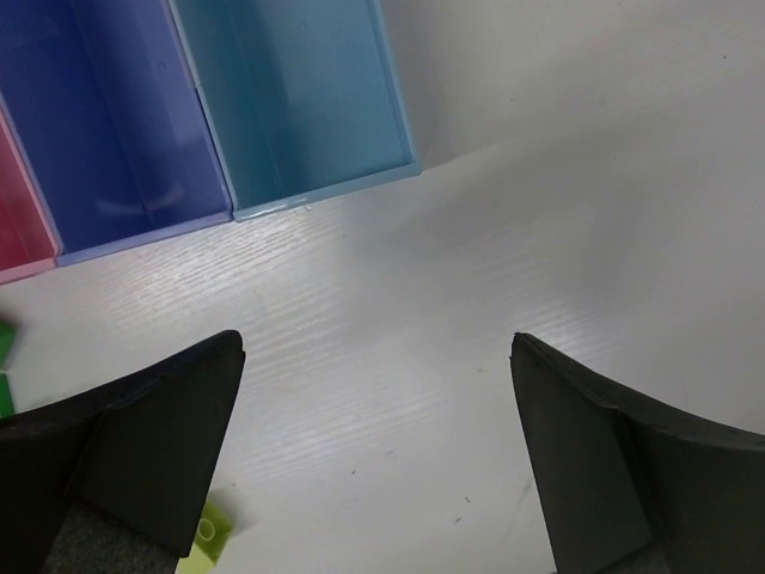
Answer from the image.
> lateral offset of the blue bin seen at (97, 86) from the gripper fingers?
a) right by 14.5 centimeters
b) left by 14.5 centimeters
b) left by 14.5 centimeters
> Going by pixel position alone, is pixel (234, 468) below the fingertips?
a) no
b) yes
b) yes
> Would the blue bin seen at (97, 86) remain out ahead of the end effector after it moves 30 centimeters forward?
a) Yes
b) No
b) No
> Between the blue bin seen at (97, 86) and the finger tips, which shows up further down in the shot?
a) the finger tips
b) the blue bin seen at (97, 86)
a) the finger tips
